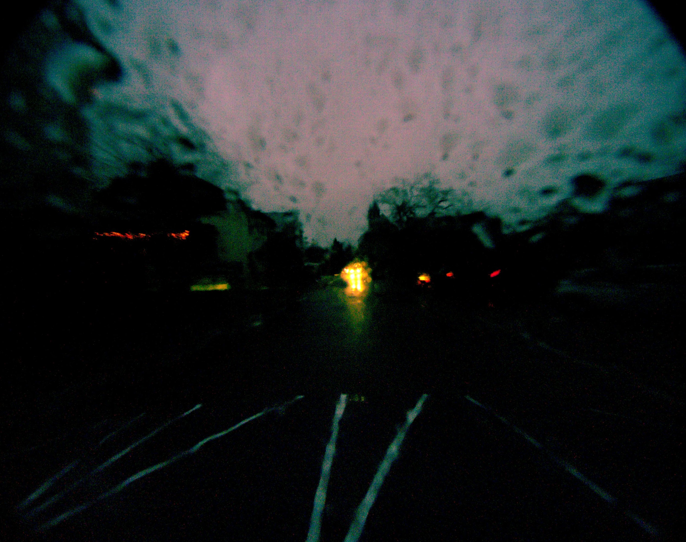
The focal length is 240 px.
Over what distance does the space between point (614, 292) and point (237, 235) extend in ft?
66.2

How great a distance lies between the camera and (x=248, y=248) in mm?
20039

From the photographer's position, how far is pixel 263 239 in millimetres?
24593

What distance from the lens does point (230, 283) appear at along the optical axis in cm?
1581

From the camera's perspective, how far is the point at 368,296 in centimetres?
1413

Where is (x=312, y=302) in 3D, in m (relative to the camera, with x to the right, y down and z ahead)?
(-1.64, 1.44, 12.29)

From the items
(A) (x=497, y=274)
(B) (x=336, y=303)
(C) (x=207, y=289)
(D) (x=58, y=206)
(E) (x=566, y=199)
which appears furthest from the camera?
(E) (x=566, y=199)

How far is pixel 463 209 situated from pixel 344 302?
1204cm

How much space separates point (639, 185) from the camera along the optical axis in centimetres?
2370

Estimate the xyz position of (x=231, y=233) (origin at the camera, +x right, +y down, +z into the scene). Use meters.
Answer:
(-8.78, -3.14, 18.68)

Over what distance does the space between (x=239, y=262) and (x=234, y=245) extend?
1322 millimetres

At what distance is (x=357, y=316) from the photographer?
839cm

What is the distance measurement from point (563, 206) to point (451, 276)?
27.7 metres

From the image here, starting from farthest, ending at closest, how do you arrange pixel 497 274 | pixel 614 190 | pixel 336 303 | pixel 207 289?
pixel 614 190, pixel 497 274, pixel 207 289, pixel 336 303

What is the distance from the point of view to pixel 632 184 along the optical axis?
24.4 metres

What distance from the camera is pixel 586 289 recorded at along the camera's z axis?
725cm

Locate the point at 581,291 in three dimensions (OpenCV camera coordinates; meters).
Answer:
(7.23, 0.55, 7.36)

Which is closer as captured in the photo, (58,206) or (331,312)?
(58,206)

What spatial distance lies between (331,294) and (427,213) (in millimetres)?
22011

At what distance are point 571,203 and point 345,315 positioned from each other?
35811 mm

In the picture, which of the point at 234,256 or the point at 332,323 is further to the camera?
the point at 234,256

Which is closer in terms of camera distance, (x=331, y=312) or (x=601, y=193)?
(x=331, y=312)

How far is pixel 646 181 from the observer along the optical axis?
2343cm
